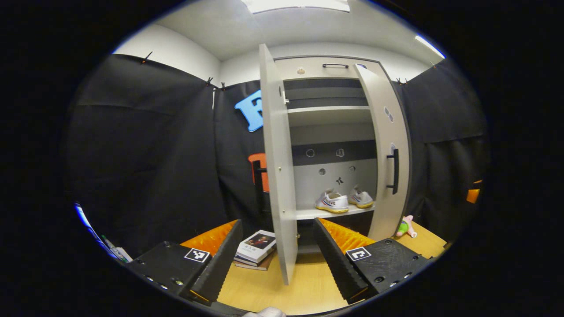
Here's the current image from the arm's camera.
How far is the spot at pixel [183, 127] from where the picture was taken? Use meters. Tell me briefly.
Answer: The depth of the spot at pixel [183, 127] is 0.696 m.
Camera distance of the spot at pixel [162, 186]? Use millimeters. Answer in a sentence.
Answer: From the viewpoint of this photo, the spot at pixel [162, 186] is 541 mm away.
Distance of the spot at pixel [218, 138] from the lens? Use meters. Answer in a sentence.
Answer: From the viewpoint of this photo, the spot at pixel [218, 138] is 0.958 m away.
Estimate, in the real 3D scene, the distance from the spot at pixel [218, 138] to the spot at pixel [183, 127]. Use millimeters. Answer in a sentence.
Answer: The segment joining the spot at pixel [218, 138] and the spot at pixel [183, 127] has a length of 298 mm.
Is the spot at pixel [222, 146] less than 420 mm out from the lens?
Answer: no
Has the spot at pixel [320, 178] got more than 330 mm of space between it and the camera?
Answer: yes
